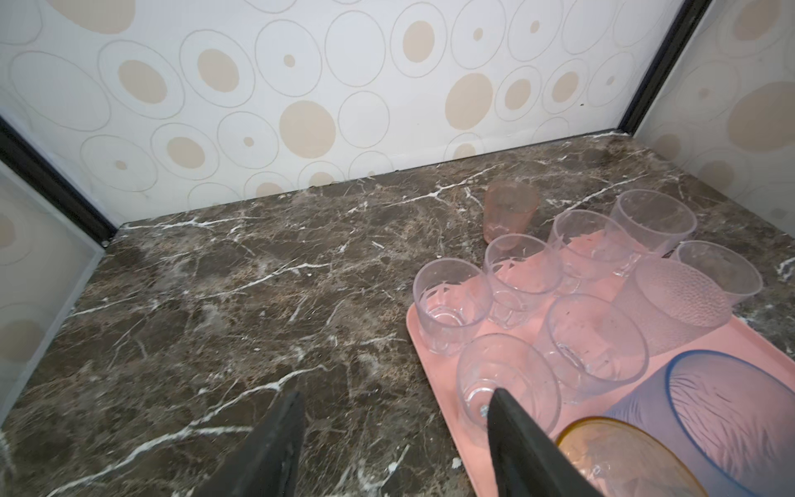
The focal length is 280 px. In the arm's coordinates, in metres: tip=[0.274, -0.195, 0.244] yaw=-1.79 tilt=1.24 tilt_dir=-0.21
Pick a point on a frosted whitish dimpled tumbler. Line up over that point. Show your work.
Frosted whitish dimpled tumbler: pixel (451, 285)
Spot straight below the gripper: (397, 494)
Offset right in the picture ≈ 0.071 m
Offset up in the picture ≈ 0.183 m
Picture right, in the arm's axes = (cos(yaw), sin(yaw)) = (cos(-1.79), sin(-1.79)) = (-0.217, -0.976)
Picture up, in the arm's axes = (-sin(yaw), cos(yaw)) = (0.976, -0.217)
Move = offset right × picture right + offset up × picture up = 0.071 × (-0.217, -0.976) + 0.183 × (0.976, -0.217) = (0.163, -0.109) m
New position = tip + move = (0.274, -0.195) + (0.163, -0.109) = (0.437, -0.304) m
Distance to move = √(0.163² + (-0.109)²) = 0.196 m
Lined up before moving (within 0.02 m)? 0.196 ≥ 0.02, so no
